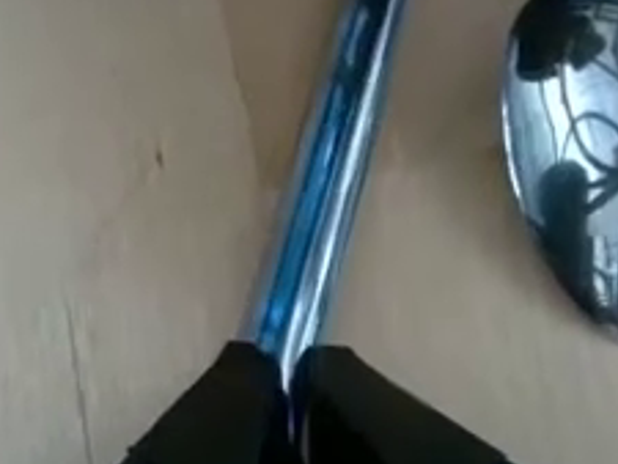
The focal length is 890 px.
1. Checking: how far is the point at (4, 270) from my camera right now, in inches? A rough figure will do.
5 in
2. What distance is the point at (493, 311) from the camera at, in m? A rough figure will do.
0.13 m
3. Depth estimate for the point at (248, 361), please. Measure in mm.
99 mm
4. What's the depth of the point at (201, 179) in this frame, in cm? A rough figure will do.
13 cm
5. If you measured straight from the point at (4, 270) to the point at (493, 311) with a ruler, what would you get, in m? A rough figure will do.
0.07 m
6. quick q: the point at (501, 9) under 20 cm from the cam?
yes
